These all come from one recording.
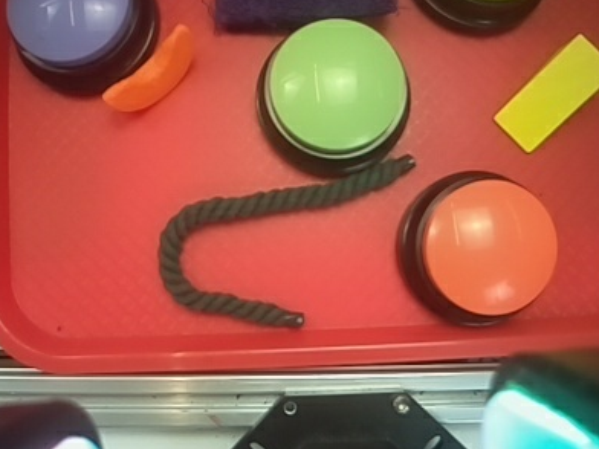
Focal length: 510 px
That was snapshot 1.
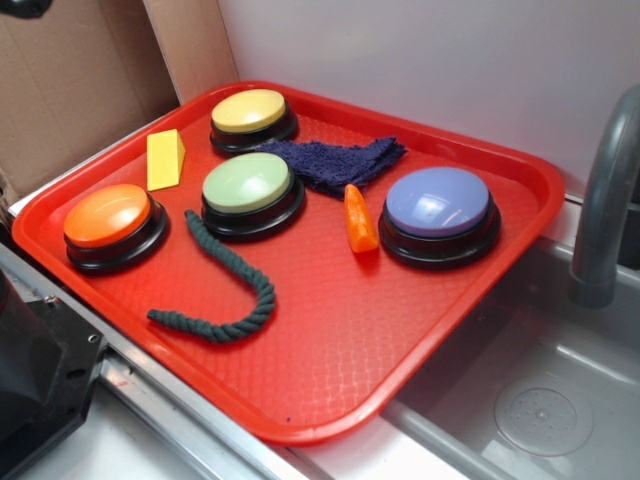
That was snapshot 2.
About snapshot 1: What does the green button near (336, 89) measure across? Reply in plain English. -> Around 8 centimeters, I'd say.
